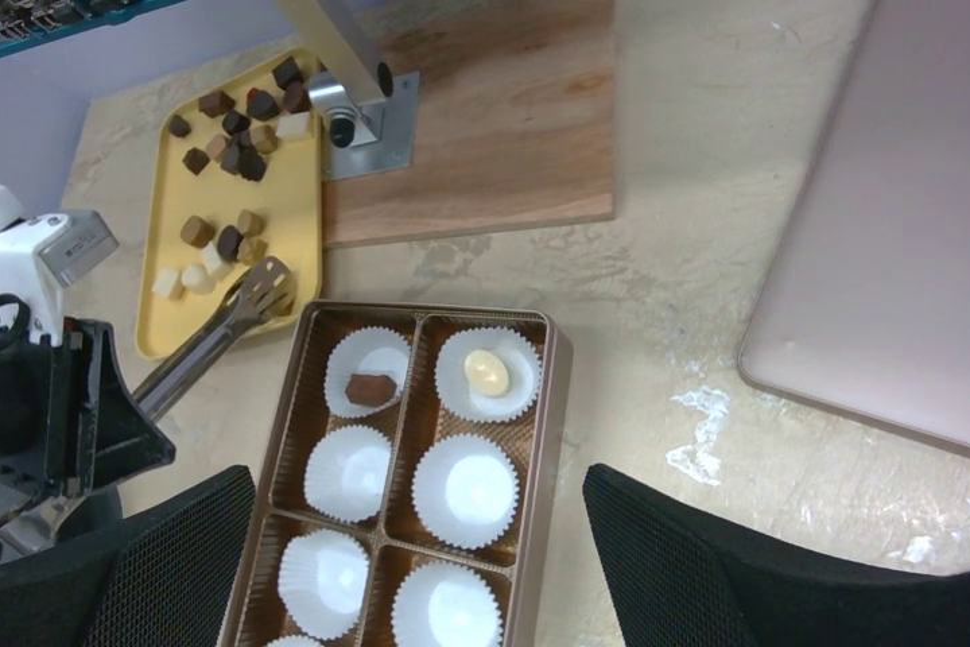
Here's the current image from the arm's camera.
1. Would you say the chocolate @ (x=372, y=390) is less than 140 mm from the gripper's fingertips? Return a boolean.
false
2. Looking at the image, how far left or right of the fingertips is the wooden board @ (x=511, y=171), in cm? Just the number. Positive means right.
7.3
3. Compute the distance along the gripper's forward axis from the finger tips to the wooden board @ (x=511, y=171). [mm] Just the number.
344
